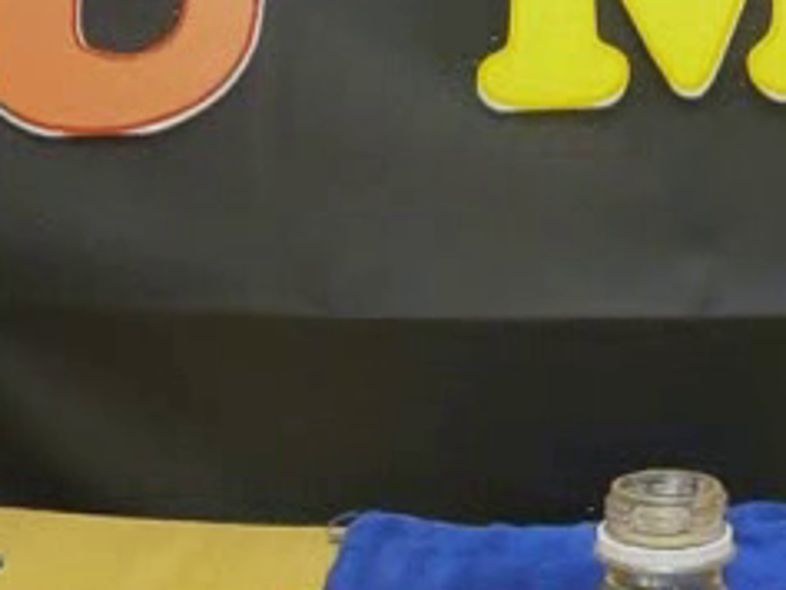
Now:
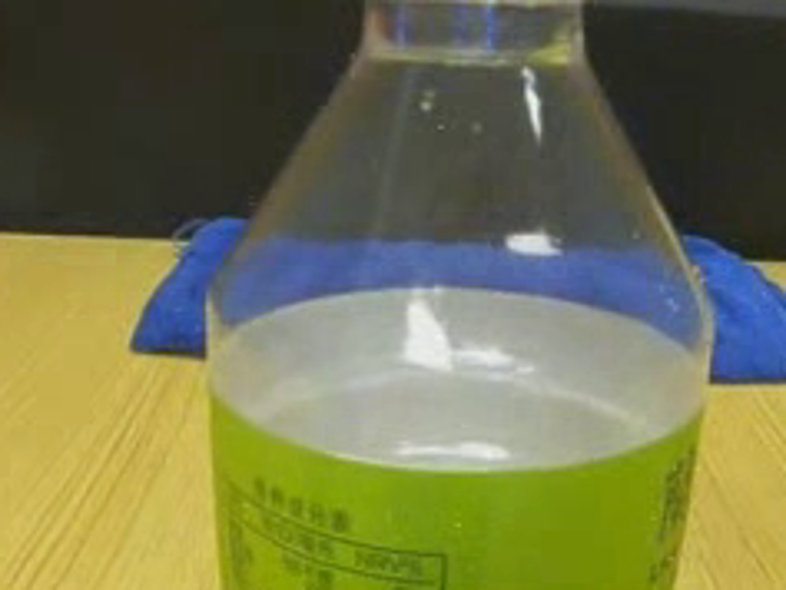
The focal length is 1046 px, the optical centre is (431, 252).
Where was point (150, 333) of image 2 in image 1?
out of view
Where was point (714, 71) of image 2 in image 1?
out of view
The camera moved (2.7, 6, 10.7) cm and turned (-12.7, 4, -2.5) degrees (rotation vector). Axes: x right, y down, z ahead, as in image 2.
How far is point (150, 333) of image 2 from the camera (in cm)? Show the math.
Same point in image 1: out of view, so can't triangulate
Depth ≈ 47.0 cm
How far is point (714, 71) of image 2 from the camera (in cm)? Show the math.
Same point in image 1: out of view, so can't triangulate
Depth ≈ 59.6 cm
